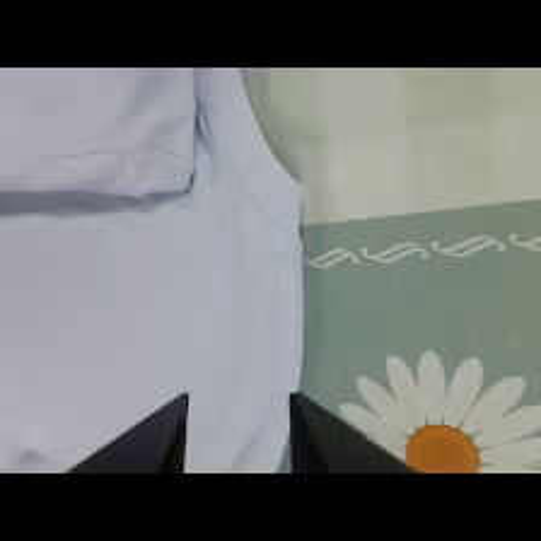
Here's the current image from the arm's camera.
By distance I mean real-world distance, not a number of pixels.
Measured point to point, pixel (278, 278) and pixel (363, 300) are 0.049 meters apart.
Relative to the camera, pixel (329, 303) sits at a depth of 0.309 meters.
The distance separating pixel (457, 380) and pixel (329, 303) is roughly 0.078 meters.
